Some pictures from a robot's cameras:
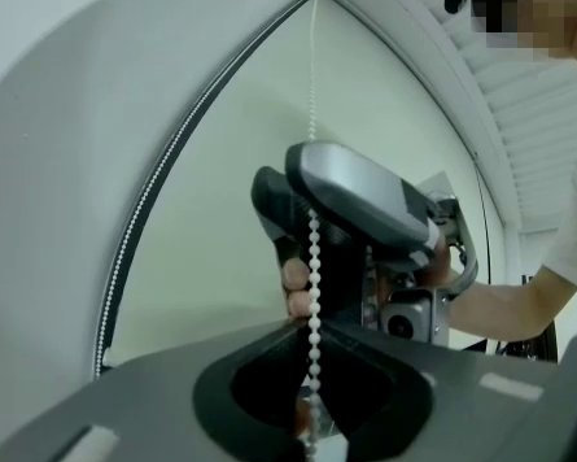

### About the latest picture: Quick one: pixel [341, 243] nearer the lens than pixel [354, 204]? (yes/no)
No.

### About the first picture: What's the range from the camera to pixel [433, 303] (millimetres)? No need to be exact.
Approximately 96 mm.

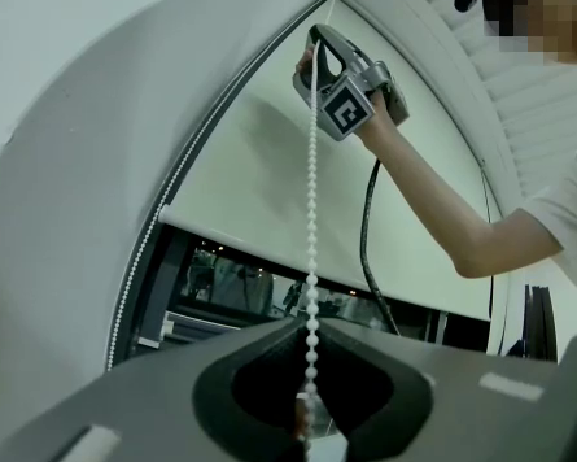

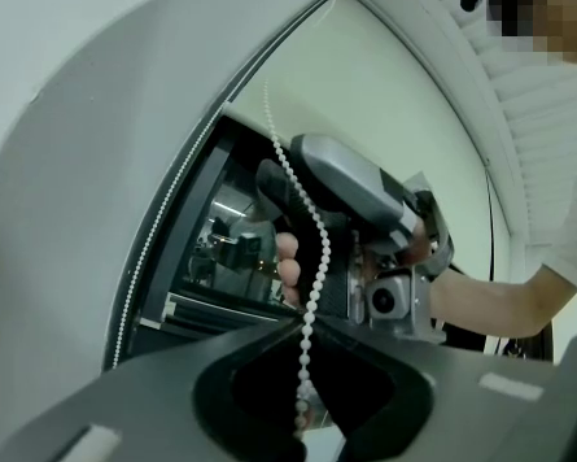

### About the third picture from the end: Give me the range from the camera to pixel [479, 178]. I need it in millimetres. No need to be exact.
Approximately 1121 mm.

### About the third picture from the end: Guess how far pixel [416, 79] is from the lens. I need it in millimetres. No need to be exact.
Approximately 854 mm.

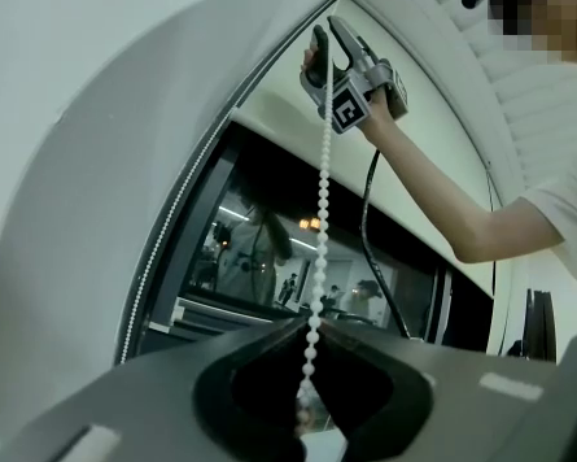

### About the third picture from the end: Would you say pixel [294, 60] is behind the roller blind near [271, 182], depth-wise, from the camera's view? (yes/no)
Yes.

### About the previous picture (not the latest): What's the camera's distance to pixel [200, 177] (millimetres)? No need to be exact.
Approximately 298 mm.

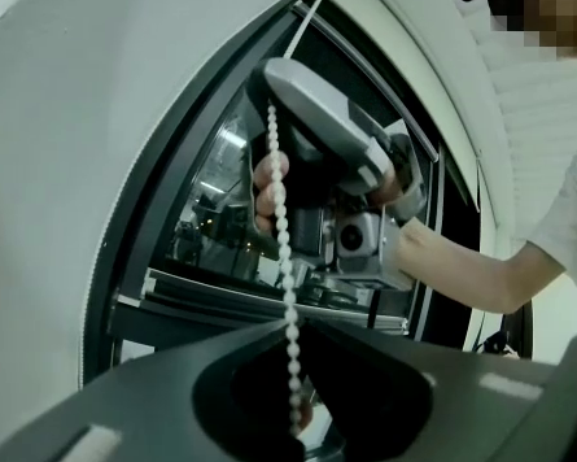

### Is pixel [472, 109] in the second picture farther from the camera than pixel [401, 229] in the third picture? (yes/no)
Yes.

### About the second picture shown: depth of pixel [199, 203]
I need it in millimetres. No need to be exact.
Approximately 260 mm.

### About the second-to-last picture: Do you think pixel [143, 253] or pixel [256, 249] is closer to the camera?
Pixel [143, 253].

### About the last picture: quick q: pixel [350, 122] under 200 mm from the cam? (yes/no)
Yes.

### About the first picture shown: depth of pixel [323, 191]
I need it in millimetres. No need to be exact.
Approximately 68 mm.

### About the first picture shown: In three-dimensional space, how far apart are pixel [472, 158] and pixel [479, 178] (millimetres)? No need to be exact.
Approximately 173 mm.

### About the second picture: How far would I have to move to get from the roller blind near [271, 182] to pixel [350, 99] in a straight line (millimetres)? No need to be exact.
Approximately 172 mm.

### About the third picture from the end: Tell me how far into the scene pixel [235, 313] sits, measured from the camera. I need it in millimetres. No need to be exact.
Approximately 327 mm.

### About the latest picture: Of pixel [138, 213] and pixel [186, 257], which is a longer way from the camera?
Pixel [186, 257].

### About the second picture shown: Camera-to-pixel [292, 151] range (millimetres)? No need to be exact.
Approximately 340 mm.

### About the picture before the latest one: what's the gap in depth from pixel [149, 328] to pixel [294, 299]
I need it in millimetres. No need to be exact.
Approximately 123 mm.

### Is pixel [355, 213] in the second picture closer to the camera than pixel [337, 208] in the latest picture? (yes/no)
No.

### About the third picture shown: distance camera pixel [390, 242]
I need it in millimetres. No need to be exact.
Approximately 127 mm.

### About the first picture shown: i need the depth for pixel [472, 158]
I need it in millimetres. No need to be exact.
Approximately 1143 mm.

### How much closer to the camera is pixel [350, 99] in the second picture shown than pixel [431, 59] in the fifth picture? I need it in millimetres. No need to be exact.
490 mm.

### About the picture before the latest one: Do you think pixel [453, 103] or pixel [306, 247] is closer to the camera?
Pixel [306, 247].

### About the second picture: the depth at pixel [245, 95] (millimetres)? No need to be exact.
Approximately 315 mm.

